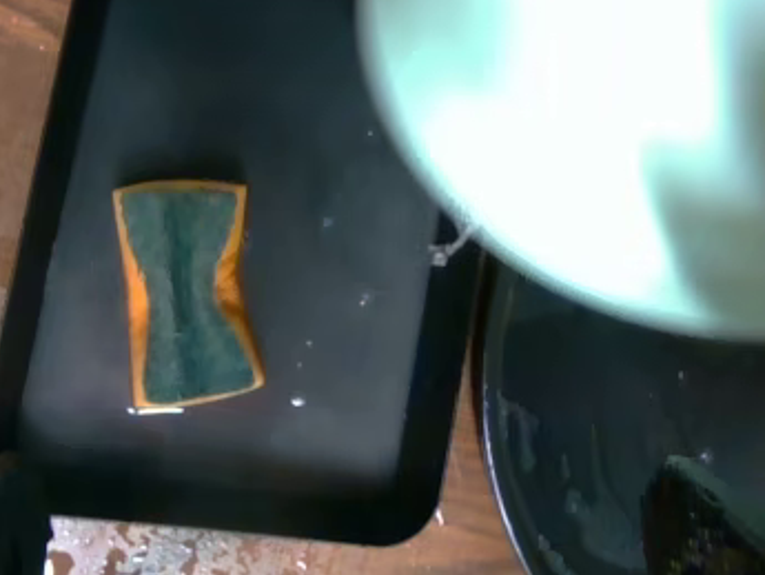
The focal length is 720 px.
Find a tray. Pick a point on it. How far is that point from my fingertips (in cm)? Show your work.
Where the fingertips would meet: pixel (340, 494), depth ≈ 9.5 cm
Tray: pixel (211, 89), depth ≈ 32.7 cm
Ahead = object depth - fingertip depth = 32.7 - 9.5 = 23.2 cm
Right of the fingertips ≈ -6.1 cm
Down from the fingertips ≈ -10.1 cm
Distance = √(ahead² + right² + down²) = √(23.2² + (-6.1)² + (-10.1)²) = 26.0 cm
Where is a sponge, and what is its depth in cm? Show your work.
Location: (196, 367)
Opposite edges: (178, 180), (199, 403)
Apparent size = √((199 - 178)² + (403 - 180)²) = 224 px
Real size ≈ 9.2 cm
Distance from the camera = focal length × real size / apparent size = 720 × 9.2 / 224 = 29.6 cm
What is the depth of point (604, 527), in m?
0.372
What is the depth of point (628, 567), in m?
0.375
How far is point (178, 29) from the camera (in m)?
0.324
